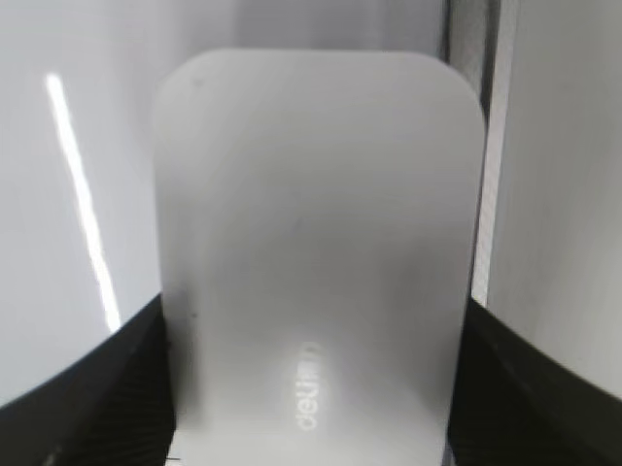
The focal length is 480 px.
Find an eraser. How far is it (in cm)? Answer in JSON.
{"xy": [311, 223], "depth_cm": 9.0}
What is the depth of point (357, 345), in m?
0.098
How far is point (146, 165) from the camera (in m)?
0.173
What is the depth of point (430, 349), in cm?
9.8
